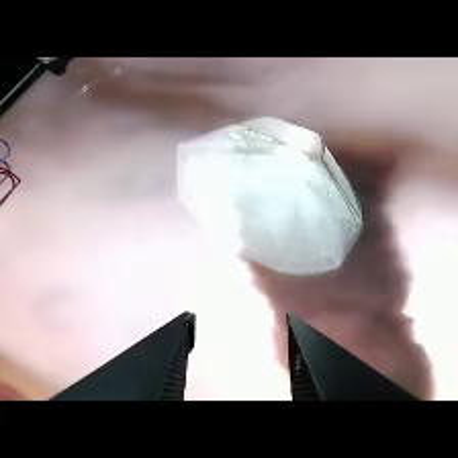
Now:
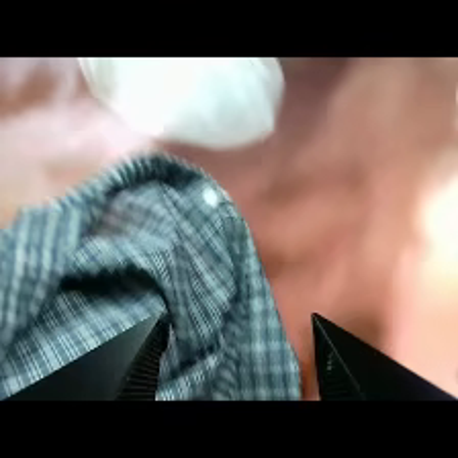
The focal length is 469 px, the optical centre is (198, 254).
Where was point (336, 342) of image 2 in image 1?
on the gripper
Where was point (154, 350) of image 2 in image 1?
on the gripper
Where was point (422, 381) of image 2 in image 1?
on the gripper
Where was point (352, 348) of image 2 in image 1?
on the gripper
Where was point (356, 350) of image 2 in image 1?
on the gripper
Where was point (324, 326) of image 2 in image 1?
on the gripper
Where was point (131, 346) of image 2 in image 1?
on the gripper
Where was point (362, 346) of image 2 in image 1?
on the gripper
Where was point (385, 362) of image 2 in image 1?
on the gripper
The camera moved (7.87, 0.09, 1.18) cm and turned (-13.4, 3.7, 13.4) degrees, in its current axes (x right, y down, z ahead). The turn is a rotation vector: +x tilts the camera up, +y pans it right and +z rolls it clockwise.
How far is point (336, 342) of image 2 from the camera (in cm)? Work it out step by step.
Same point in image 1: it moves with the camera, so can't triangulate
Depth ~ 13.6 cm
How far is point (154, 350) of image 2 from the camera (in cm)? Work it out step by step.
Same point in image 1: it moves with the camera, so can't triangulate
Depth ~ 14.8 cm
